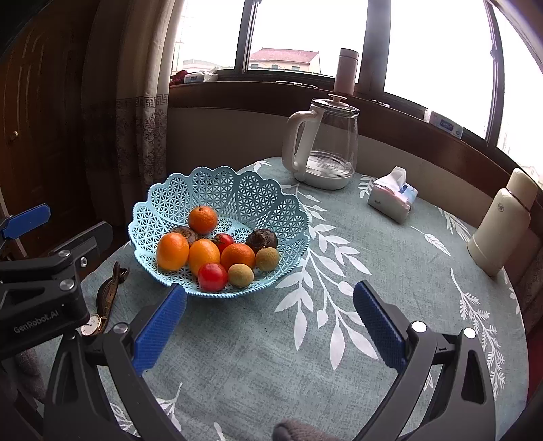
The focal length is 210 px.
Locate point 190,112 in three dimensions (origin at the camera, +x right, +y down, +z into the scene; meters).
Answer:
(-0.349, -0.488, 0.777)

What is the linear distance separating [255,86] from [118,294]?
2.365 feet

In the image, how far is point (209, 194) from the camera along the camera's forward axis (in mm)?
314

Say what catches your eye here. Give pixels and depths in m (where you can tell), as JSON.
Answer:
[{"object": "glass kettle", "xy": [324, 146]}, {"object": "tissue pack", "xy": [394, 195], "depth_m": 0.370}, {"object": "windowsill", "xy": [258, 92], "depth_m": 0.622}, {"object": "cream flask", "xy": [502, 224]}, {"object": "pink bottle", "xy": [346, 71], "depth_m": 0.483}]

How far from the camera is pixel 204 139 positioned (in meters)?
0.813

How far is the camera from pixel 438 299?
22.4 centimetres

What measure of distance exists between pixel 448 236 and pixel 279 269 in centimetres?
43.7

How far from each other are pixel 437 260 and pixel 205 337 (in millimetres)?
389

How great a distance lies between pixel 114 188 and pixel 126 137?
0.468 m

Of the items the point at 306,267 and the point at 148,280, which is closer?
the point at 148,280

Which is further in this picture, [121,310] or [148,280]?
[148,280]

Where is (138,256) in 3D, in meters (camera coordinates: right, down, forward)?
(-0.128, 0.031, 0.173)

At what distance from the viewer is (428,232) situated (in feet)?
1.187

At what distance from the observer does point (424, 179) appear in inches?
20.55

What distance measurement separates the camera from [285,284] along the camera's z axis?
0.782 feet

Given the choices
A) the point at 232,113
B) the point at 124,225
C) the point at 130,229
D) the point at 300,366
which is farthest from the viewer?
the point at 124,225

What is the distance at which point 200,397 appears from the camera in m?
0.122

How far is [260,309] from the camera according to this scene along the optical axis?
0.209m
